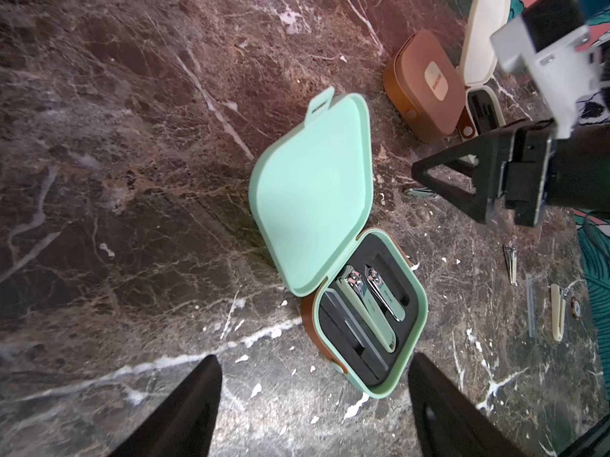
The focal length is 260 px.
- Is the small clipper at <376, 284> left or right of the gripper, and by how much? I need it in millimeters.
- 56 millimeters right
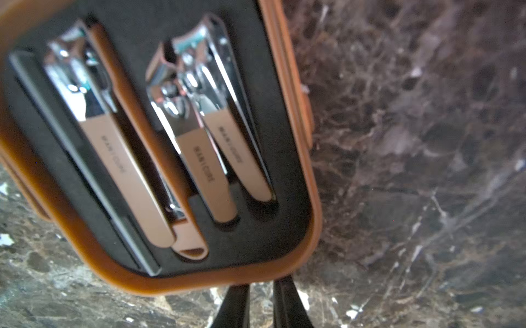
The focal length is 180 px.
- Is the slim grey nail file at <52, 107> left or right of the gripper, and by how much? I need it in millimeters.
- 71 millimeters left
